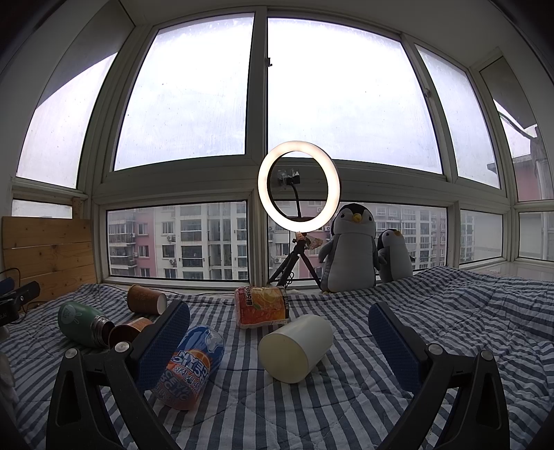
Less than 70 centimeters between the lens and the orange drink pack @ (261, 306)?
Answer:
yes
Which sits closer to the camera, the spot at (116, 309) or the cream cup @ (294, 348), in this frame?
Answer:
the cream cup @ (294, 348)
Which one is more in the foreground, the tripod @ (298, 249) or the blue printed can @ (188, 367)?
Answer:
the blue printed can
